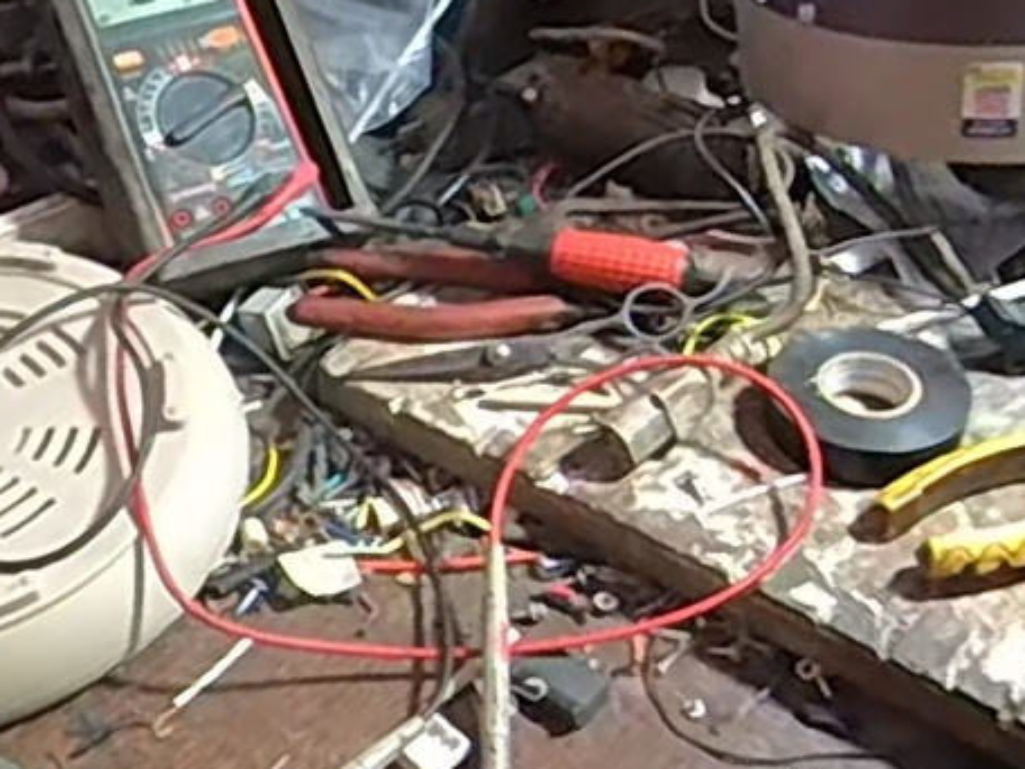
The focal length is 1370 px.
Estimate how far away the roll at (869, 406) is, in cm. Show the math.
Edge pixels: (770, 377), (967, 378)
True span: about 7.4 cm
Span in pixels = sqrt((967 - 770)^2 + (378 - 377)^2) = 197 px
Depth = focal length * true span / span in pixels = 1370 * 7.4 / 197 = 51.5 cm
